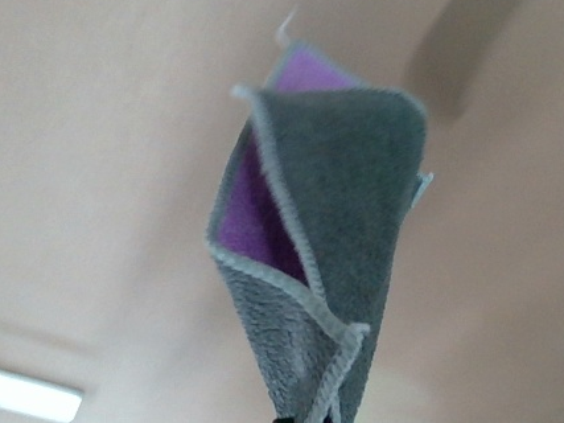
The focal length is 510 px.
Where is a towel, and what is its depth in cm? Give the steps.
Pixel: (322, 181)
Endpoints: (210, 220), (389, 276)
Apparent size = √((389 - 210)² + (276 - 220)²) = 188 px
Physical size ≈ 6.3 cm
Depth = focal length × physical size / apparent size = 510 × 6.3 / 188 = 17.1 cm
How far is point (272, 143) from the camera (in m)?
0.177
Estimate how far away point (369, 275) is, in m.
0.163
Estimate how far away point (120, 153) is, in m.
0.457
